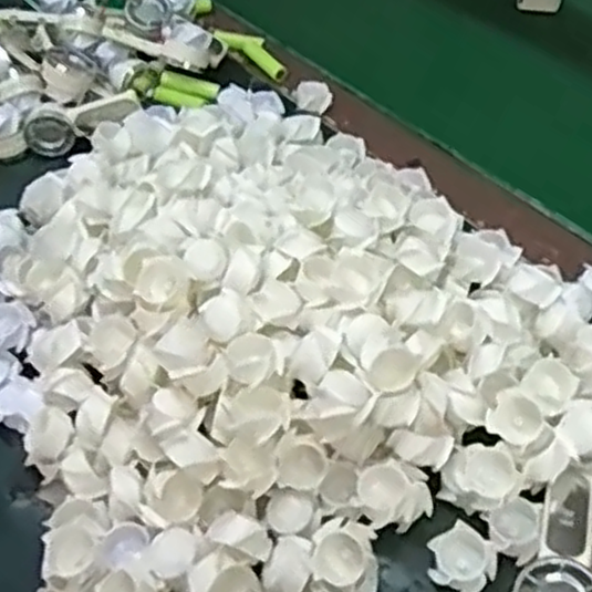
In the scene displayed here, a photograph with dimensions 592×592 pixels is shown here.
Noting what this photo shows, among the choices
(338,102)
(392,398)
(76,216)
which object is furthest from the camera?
(338,102)

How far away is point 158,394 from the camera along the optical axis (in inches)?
18.31

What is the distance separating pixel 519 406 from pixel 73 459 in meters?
0.242

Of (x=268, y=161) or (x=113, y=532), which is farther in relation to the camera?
(x=268, y=161)

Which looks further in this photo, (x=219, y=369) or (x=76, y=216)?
(x=76, y=216)

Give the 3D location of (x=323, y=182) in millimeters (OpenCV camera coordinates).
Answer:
(17, -68, 501)

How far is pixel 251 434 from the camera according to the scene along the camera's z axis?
0.438 m

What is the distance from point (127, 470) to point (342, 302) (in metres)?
0.146

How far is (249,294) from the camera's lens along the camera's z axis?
0.465 meters

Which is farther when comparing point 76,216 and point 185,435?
point 76,216

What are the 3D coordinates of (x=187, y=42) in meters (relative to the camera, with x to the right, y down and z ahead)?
(-0.089, -0.207, 0.679)

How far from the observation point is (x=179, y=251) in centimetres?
48.6

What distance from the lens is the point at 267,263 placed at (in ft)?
1.583

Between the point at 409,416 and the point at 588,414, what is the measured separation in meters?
0.091

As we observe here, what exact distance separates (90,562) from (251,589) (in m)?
0.082

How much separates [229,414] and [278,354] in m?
0.040

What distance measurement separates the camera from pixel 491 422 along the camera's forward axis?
0.446 meters

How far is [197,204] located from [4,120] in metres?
0.243

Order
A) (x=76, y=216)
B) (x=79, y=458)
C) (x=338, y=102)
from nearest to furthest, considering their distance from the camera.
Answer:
1. (x=79, y=458)
2. (x=76, y=216)
3. (x=338, y=102)

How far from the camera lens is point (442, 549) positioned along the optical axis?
0.427 m

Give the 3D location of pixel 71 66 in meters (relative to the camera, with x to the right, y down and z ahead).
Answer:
(-0.178, -0.182, 0.665)

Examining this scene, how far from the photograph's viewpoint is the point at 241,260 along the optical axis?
467 mm

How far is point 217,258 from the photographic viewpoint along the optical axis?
1.586ft
